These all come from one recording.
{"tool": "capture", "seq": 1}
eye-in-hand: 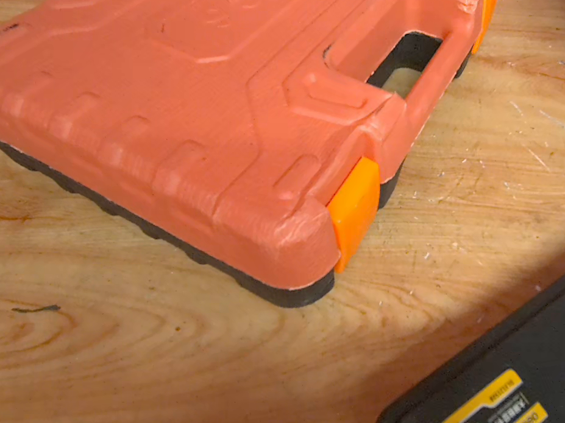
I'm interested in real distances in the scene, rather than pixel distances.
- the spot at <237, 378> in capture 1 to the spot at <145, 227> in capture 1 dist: 2.8 inches.
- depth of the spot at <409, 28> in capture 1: 9.4 inches.
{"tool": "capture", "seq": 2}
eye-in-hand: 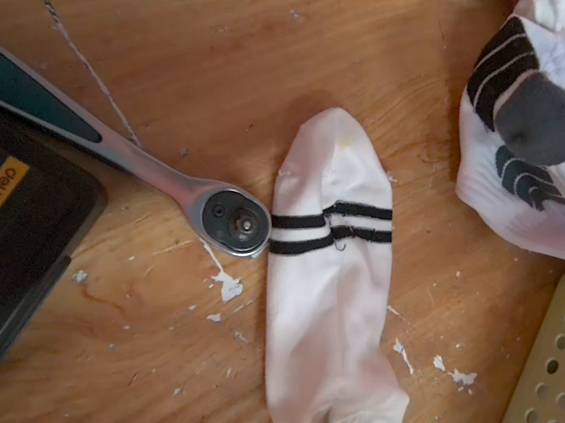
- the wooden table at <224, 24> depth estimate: 7.9 inches.
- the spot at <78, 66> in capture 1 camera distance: 7.6 inches.
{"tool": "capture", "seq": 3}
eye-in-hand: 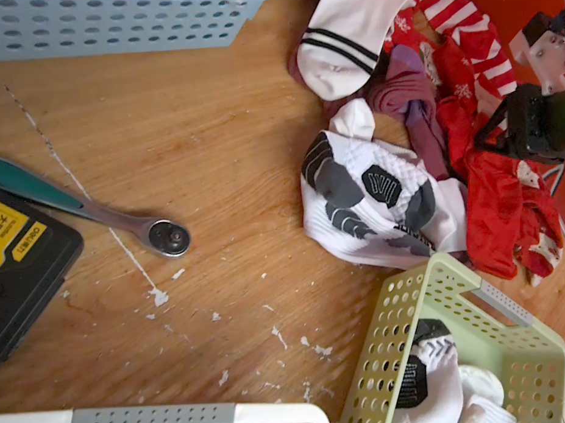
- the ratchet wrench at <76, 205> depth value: 12.7 inches.
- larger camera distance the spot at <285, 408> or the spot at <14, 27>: The spot at <14, 27>.
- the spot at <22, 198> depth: 12.2 inches.
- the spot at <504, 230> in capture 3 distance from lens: 16.8 inches.
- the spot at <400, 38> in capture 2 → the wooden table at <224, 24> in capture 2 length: 3.6 inches.
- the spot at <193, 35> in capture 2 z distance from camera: 7.8 inches.
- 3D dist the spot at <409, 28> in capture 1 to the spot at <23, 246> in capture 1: 8.8 inches.
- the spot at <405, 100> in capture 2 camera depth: 8.6 inches.
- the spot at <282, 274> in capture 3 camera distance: 14.8 inches.
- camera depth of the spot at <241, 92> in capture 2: 7.9 inches.
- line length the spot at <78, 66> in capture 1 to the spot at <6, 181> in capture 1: 3.2 inches.
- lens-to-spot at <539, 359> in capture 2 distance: 8.6 inches.
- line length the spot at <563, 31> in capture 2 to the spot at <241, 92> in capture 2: 6.9 inches.
